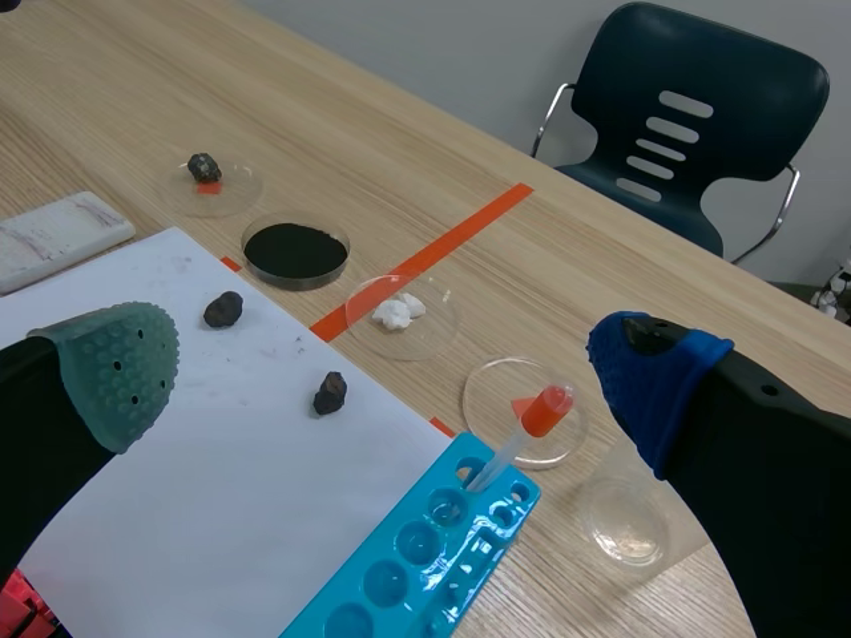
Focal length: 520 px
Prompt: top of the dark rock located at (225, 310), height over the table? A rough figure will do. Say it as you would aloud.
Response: Two centimetres

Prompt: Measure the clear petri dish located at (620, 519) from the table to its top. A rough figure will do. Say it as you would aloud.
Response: Seven centimetres

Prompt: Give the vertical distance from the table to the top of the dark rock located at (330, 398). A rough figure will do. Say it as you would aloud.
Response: Two centimetres

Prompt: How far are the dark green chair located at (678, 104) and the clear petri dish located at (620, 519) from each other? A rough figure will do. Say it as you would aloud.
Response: One hundred five centimetres

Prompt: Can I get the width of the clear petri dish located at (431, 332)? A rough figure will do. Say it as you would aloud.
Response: Nine centimetres

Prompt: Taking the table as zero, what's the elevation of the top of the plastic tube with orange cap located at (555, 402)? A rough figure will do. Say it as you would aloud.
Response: Sixteen centimetres

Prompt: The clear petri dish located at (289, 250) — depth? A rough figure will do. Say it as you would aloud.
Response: Forty-four centimetres

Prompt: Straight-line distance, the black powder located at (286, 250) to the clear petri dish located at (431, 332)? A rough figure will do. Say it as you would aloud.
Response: Fourteen centimetres

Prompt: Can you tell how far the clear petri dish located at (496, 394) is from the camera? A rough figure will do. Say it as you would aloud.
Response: Thirty-nine centimetres

